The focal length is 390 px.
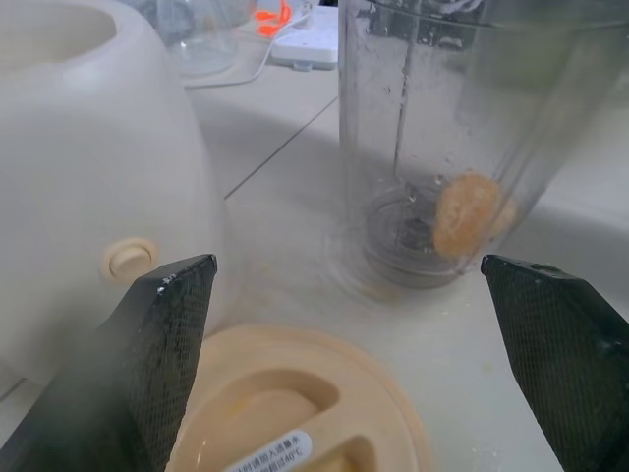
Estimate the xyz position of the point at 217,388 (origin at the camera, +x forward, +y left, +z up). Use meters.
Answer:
(0.175, 0.043, -0.069)

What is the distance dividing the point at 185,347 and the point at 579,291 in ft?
0.25

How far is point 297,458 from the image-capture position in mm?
149

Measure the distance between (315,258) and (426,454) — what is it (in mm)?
138

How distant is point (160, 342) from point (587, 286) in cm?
7.8

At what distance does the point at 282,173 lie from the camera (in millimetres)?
332

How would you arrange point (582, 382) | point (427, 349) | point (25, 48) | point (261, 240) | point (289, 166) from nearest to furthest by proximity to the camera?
point (582, 382) < point (25, 48) < point (427, 349) < point (261, 240) < point (289, 166)

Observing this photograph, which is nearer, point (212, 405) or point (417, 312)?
point (212, 405)

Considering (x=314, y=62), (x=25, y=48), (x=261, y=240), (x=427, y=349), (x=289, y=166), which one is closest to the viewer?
(x=25, y=48)

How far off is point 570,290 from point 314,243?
0.688 ft

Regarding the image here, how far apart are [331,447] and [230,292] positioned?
0.11m

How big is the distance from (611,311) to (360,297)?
0.587ft

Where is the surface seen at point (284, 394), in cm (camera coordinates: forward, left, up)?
(17.9, 1.3, -7.3)

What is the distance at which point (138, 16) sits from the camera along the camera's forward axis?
0.17 meters

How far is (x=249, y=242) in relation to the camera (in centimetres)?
27.5

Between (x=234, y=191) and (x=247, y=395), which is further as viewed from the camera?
(x=234, y=191)

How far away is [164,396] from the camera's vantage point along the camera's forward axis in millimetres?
67

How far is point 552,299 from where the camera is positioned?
7.2 cm

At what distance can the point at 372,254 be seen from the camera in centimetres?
25.4

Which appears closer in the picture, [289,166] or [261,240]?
[261,240]

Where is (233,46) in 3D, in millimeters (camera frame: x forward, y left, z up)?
(535, 109, 263)

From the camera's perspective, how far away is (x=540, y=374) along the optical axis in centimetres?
7.5

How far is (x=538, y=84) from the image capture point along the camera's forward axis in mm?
129
